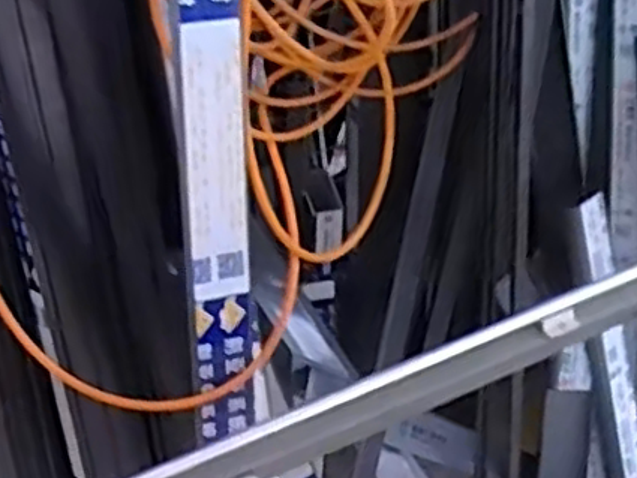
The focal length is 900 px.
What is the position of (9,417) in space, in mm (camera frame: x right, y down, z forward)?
(-425, 244, 1218)

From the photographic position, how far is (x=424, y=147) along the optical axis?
1267mm

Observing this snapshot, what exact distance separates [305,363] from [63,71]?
1.800 feet

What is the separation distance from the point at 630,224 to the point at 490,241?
0.248 m

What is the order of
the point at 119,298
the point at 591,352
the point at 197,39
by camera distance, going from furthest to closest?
the point at 591,352
the point at 119,298
the point at 197,39

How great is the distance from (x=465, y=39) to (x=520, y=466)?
74.5 cm

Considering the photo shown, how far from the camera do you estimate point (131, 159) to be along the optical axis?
1.176m

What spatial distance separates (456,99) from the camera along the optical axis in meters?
1.243

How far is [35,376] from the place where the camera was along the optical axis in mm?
1175

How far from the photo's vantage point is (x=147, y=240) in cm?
121.7

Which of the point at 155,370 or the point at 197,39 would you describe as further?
the point at 155,370

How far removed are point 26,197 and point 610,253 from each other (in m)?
0.888

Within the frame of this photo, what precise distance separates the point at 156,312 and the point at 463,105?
0.513 meters

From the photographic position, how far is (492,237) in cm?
136.0

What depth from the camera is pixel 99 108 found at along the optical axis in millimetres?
1118

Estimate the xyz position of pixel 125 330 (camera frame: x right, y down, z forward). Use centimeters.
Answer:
(-26.7, 12.5, 122.4)

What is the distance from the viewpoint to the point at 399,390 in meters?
0.894

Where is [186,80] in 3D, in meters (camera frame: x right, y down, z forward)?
(-0.121, -0.145, 0.804)

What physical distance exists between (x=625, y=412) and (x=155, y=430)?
78.8 cm

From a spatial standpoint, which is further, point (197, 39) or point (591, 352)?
point (591, 352)

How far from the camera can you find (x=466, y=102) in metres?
1.251

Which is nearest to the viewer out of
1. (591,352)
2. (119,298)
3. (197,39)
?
(197,39)
